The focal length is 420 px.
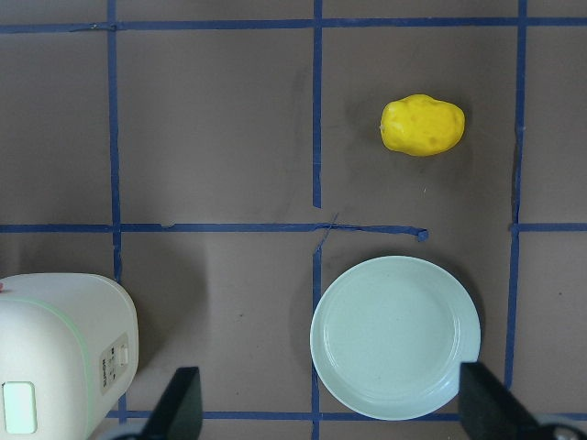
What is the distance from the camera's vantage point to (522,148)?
0.502 m

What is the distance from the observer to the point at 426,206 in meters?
0.511

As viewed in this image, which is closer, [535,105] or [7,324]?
[7,324]

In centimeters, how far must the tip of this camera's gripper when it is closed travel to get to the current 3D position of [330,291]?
34.5

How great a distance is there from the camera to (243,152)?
1.673 feet

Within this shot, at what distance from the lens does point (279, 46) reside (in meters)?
0.498

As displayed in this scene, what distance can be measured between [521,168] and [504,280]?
5.42 inches

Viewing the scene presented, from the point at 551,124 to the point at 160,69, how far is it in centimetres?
46.7

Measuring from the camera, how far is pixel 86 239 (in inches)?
20.61

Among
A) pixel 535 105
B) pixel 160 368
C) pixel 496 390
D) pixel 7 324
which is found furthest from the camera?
pixel 160 368

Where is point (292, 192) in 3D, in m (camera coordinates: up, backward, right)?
(0.030, -0.513, -0.008)

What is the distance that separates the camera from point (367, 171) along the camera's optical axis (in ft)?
1.669

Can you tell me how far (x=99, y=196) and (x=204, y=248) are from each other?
5.63 inches

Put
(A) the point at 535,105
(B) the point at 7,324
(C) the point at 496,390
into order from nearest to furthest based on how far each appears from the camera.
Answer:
(C) the point at 496,390 < (B) the point at 7,324 < (A) the point at 535,105

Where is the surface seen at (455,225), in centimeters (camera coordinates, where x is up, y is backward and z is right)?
(-1.1, -51.2, 18.9)

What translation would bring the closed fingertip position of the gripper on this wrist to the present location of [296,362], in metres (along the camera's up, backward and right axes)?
(-0.122, -0.371, -0.014)

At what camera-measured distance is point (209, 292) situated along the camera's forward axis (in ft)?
1.724

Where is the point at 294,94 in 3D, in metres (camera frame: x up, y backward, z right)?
(0.145, -0.503, -0.005)

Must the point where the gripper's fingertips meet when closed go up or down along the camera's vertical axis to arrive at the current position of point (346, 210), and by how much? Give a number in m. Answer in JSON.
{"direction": "up", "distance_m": 0.068}

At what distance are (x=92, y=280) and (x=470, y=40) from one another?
51.6cm

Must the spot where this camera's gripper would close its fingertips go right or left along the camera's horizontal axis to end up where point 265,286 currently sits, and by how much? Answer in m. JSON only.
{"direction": "left", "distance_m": 0.052}

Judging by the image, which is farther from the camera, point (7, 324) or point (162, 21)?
point (162, 21)

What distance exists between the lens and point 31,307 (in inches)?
14.44

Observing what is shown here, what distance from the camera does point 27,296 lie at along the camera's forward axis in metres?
0.384

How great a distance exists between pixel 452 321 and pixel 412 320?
0.158 feet

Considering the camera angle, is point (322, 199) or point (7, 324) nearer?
point (7, 324)

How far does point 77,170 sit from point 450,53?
468 mm
